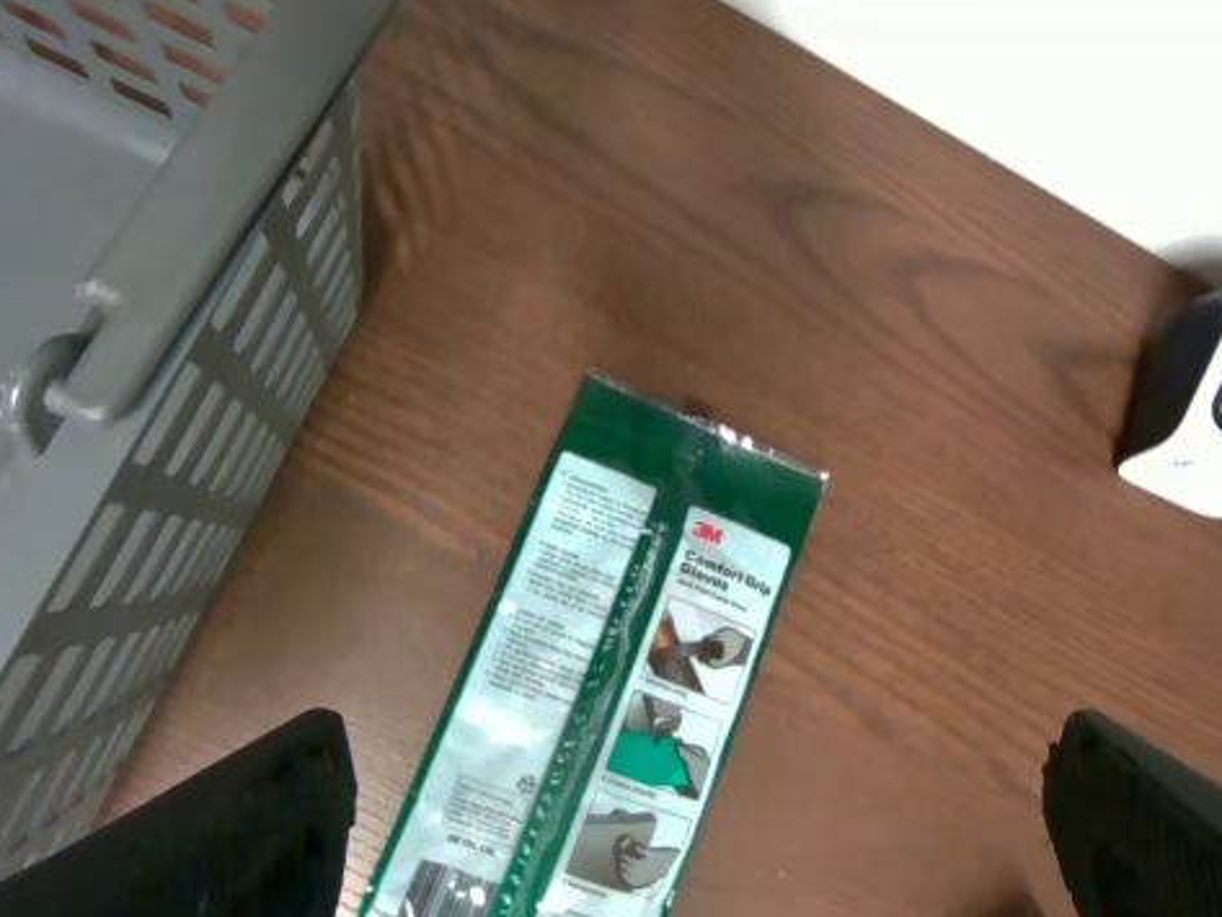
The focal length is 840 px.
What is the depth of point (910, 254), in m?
0.499
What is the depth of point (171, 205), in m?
0.141
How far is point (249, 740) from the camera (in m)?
0.373
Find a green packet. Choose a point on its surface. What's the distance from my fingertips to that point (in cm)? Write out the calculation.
Where the fingertips would meet: pixel (689, 755), depth ≈ 9.5 cm
Green packet: pixel (579, 745), depth ≈ 39.5 cm
Forward = object depth - fingertip depth = 39.5 - 9.5 = 30.0 cm
Right of the fingertips ≈ -5.5 cm
Down from the fingertips ≈ 10.1 cm
Straight-line distance = √(forward² + right² + down²) = √(30.0² + (-5.5)² + 10.1²) = 32.1 cm
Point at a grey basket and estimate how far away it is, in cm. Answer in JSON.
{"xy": [114, 262], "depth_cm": 13.7}
